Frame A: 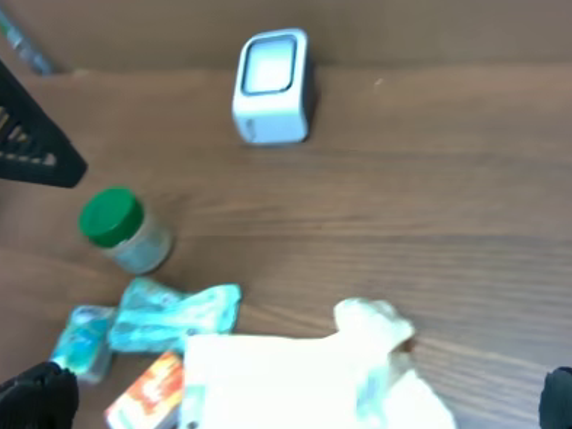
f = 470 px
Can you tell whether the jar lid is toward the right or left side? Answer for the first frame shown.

left

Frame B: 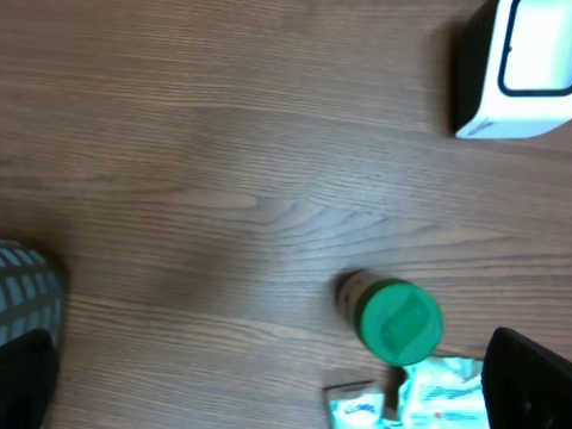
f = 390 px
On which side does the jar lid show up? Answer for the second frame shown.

right

